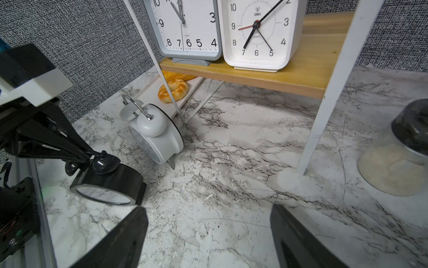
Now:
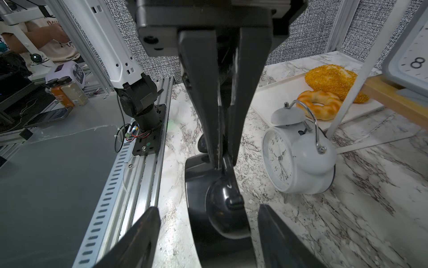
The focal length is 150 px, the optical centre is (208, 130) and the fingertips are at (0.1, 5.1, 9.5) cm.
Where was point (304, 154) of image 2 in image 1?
[144, 126]
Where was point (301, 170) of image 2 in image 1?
[152, 138]
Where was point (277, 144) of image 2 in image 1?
[138, 133]
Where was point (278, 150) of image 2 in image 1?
[141, 136]
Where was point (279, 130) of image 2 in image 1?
[129, 122]
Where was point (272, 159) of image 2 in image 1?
[145, 146]
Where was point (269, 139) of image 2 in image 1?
[135, 134]
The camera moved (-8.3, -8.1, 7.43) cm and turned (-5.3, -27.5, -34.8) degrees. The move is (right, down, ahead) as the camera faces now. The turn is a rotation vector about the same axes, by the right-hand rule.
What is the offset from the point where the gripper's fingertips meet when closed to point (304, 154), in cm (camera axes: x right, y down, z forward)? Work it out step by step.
Match in image 1: (144, 126)
Lens distortion: small
With the camera's turn undone = (144, 126) rotated by (5.3, 27.5, 34.8) degrees = (232, 100)
Shift in x = 232 − 304 = -72 px
Pixels from centre = 232 − 208 = 24 px
Depth = (focal length × move right − pixels from centre × move ahead) / shift = (150 × (-8.3) − 24 × 7.43) / (-72) = (-1245 − 178.32) / (-72) = -1423.32 / (-72) = 19.8 cm
Right of the camera ≈ 12.8 cm
Down from the camera ≈ 3.0 cm
From the fingertips = (right, down, depth) − fingertips = (12.8, 3.0, 19.8) − (0.1, 5.1, 9.5) = (12.7, -2.1, 10.3) cm
If I closed now, would that point be between the fingertips? no
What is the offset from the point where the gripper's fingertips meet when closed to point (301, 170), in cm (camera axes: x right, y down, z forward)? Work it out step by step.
Match in image 1: (152, 138)
Lens distortion: small
With the camera's turn undone = (152, 138) rotated by (5.3, 27.5, 34.8) degrees = (231, 114)
Shift in x = 231 − 301 = -70 px
Pixels from centre = 231 − 208 = 23 px
Depth = (focal length × move right − pixels from centre × move ahead) / shift = (150 × (-8.3) − 23 × 7.43) / (-70) = (-1245 − 170.89) / (-70) = -1415.89 / (-70) = 20.2 cm
Right of the camera ≈ 12.6 cm
Down from the camera ≈ 5.1 cm
From the fingertips = (right, down, depth) − fingertips = (12.6, 5.1, 20.2) − (0.1, 5.1, 9.5) = (12.5, 0.0, 10.7) cm
If I closed now, would that point be between the fingertips? no
